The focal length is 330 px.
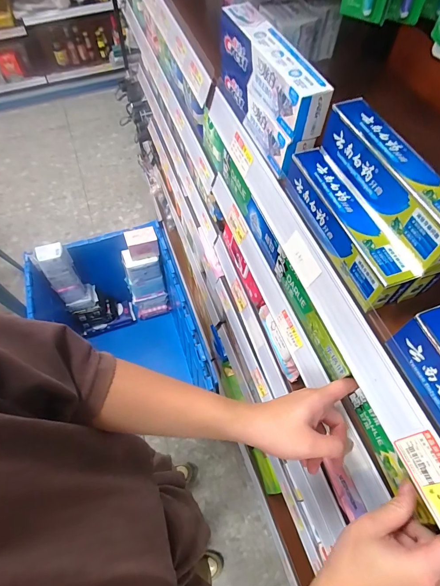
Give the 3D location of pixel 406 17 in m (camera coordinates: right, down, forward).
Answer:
(0.173, -0.253, 0.331)

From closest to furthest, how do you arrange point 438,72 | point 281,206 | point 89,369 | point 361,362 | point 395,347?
1. point 395,347
2. point 361,362
3. point 89,369
4. point 281,206
5. point 438,72

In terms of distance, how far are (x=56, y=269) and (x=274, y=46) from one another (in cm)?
84.8

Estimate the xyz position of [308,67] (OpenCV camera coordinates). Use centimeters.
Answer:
(9.2, -23.2, 36.6)

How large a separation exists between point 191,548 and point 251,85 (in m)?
0.670

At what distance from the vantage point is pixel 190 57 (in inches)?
23.30

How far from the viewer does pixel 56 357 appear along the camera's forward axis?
352 mm

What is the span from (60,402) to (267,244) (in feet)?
1.187

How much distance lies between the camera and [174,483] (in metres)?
0.569

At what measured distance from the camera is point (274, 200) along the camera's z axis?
0.424 metres

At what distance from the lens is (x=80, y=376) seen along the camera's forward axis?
367 millimetres

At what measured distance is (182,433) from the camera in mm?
377

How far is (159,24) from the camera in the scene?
760mm

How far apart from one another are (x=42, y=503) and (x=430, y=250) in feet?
1.268

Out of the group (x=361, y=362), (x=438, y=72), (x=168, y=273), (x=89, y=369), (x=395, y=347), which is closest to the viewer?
(x=395, y=347)

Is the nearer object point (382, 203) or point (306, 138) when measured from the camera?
point (382, 203)

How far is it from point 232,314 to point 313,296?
1.814 ft

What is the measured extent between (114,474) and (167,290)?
88.1 cm

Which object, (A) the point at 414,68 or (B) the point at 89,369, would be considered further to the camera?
(A) the point at 414,68

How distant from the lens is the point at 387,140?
0.312m

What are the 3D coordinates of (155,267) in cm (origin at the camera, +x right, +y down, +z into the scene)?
(-21.9, -7.8, 112.6)

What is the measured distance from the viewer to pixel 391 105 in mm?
546

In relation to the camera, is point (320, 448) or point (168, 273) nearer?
point (320, 448)
